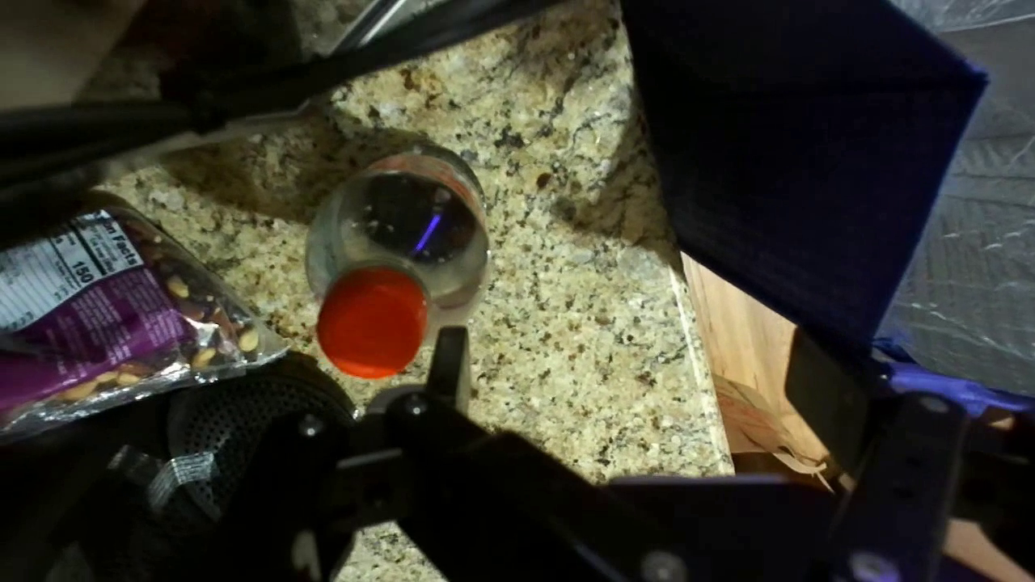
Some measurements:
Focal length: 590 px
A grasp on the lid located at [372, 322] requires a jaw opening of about 28 mm.
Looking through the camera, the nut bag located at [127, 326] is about 305 mm away.
